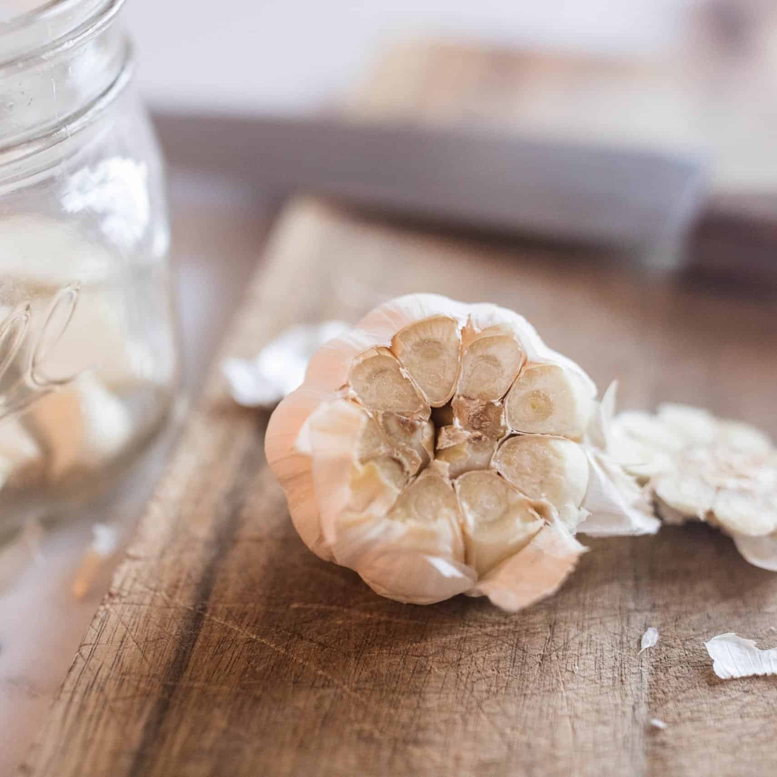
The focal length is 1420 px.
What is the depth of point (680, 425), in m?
0.25
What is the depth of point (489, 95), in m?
0.38
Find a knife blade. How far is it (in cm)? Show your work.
Position in the image: (456, 176)
Edges: (158, 134), (698, 209)
Size in the image = √((698 - 158)² + (209 - 134)²) = 545 px
Real size ≈ 12.5 cm
Depth = focal length × real size / size in the image = 1420 × 12.5 / 545 = 32.6 cm
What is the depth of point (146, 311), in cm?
25.2
